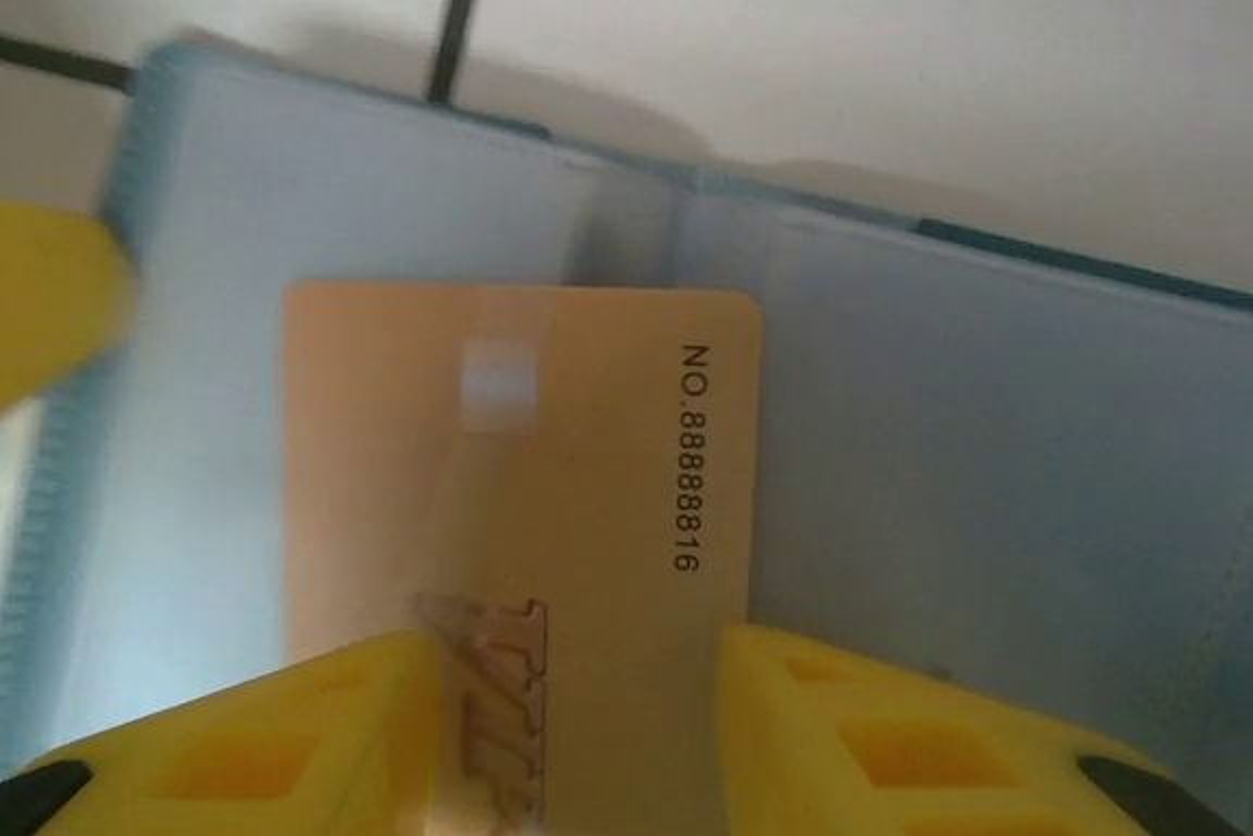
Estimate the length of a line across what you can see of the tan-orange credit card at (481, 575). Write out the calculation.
Real size ≈ 5.4 cm
Endpoints: (287, 572), (746, 581)
Size in pixels = √((746 - 287)² + (581 - 572)²) = 459 px
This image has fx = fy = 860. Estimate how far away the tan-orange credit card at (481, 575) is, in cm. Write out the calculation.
Distance from the camera = focal length × real size / size in pixels = 860 × 5.4 / 459 = 10.1 cm
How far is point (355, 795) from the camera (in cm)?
6.3
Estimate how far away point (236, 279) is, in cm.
11.2
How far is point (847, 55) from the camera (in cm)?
9.7
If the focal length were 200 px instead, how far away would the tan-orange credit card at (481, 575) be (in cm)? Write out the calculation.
Distance from the camera = focal length × real size / size in pixels = 200 × 5.4 / 459 = 2.4 cm
